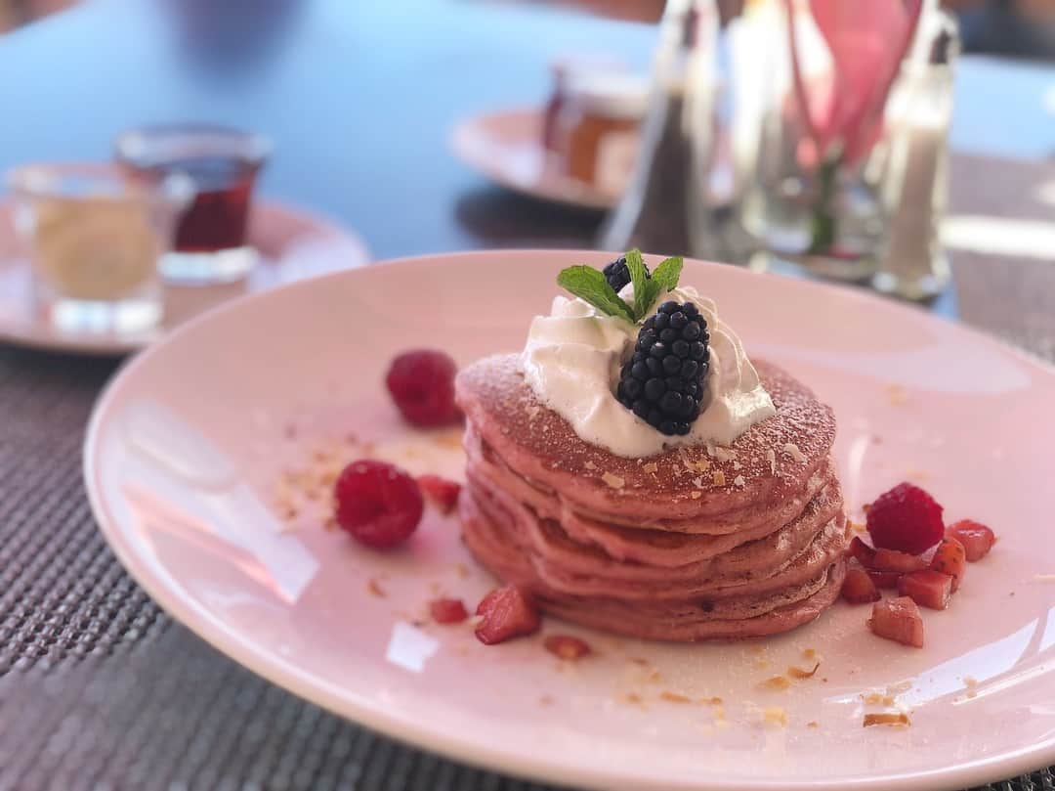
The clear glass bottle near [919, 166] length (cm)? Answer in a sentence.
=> The object referred to as the clear glass bottle near [919, 166] is roughly 11.8 centimetres long.
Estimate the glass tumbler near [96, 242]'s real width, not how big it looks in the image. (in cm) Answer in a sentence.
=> To grasp the glass tumbler near [96, 242], the gripper must open about 6.6 centimetres.
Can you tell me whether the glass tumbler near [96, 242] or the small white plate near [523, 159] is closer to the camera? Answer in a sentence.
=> Of the small white plate near [523, 159] and the glass tumbler near [96, 242], the one nearer the lens is the glass tumbler.
